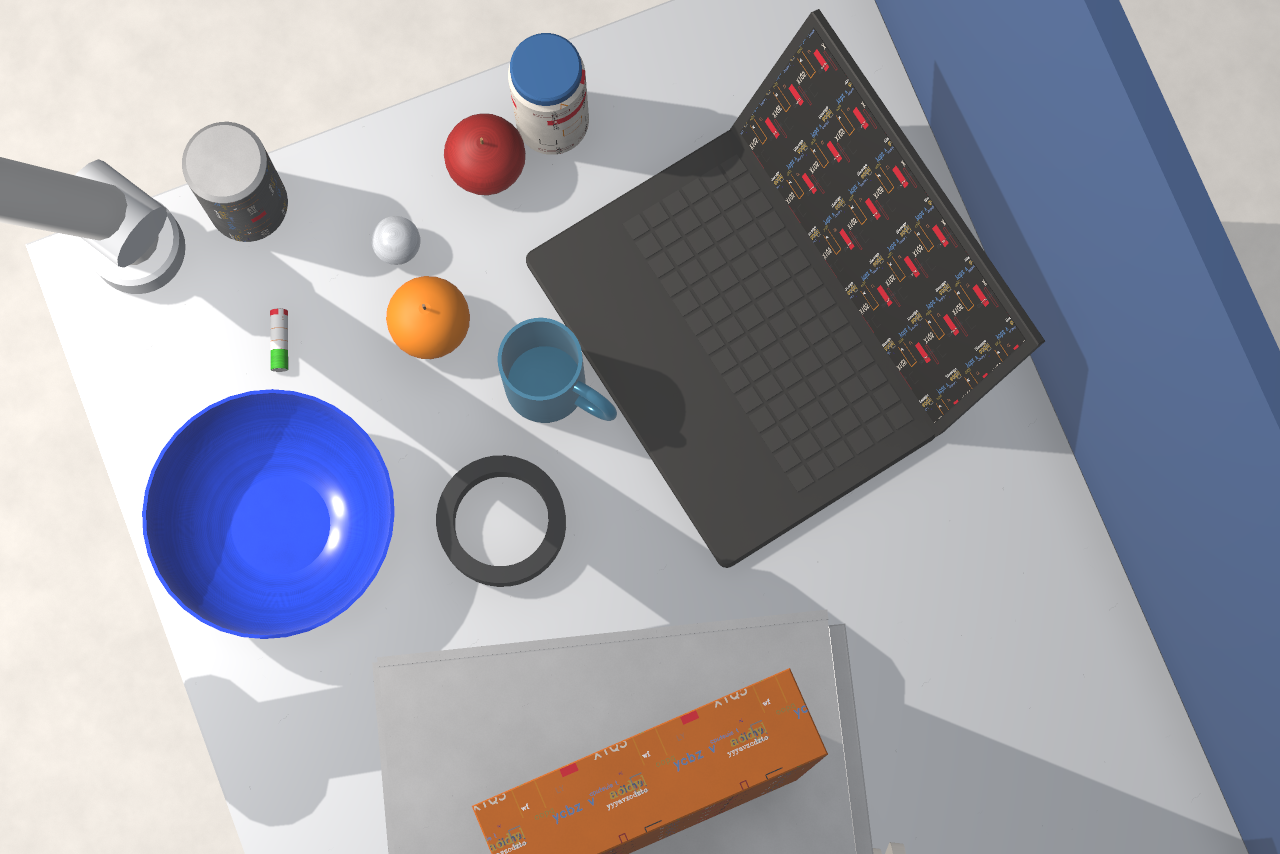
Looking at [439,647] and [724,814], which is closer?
[724,814]

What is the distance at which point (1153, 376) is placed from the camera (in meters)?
1.665

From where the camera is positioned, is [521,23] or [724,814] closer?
[724,814]

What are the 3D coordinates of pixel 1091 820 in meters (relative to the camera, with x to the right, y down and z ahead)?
(0.354, 0.309, 1.914)

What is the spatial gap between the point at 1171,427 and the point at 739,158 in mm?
491

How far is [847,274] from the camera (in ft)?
6.436

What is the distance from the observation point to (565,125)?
194.7cm

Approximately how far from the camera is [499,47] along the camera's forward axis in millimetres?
2954

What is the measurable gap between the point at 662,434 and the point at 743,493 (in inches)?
3.18

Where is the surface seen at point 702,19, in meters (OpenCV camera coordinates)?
(0.052, -0.341, 2.041)

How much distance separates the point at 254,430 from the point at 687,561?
36.2 cm

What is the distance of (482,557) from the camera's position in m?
1.955

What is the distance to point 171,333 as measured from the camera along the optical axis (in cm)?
199.2

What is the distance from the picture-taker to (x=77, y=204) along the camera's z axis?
1.773 meters

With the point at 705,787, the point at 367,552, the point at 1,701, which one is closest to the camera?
the point at 705,787

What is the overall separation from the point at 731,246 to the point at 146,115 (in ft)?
3.883

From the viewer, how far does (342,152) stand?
202.0 centimetres

